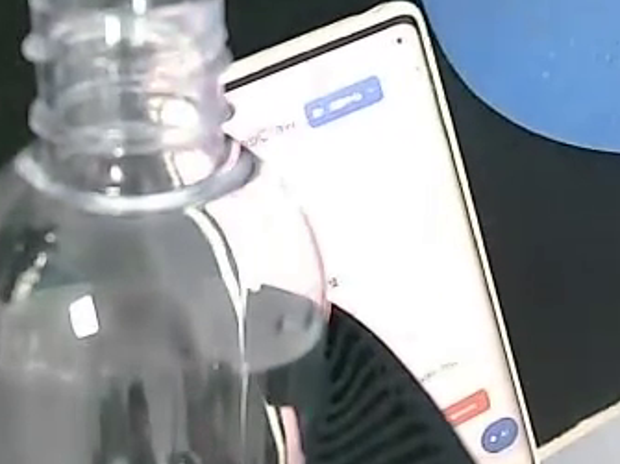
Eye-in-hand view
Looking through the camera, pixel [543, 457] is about 28 centimetres away.
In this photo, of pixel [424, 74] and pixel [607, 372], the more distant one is pixel [607, 372].
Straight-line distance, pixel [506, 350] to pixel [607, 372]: 4 centimetres.
